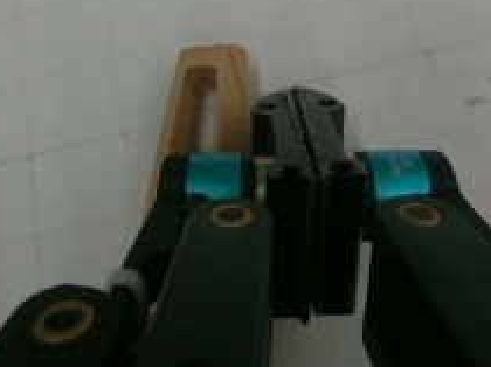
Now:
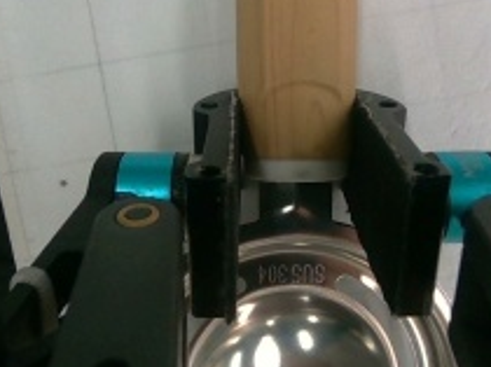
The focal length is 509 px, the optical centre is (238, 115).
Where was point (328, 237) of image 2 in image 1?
out of view
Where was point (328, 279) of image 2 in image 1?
out of view
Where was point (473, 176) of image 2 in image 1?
on the gripper
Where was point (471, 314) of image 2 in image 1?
on the gripper
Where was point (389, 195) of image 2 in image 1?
on the gripper
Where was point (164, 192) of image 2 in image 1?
on the gripper
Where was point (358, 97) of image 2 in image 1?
on the gripper
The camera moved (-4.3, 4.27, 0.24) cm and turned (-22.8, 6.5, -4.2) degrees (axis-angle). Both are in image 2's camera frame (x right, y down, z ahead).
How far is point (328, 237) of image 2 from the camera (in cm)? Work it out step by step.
Same point in image 1: out of view, so can't triangulate
Depth by eye ≈ 9.0 cm
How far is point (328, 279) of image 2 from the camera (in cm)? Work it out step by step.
Same point in image 1: out of view, so can't triangulate
Depth by eye ≈ 8.9 cm
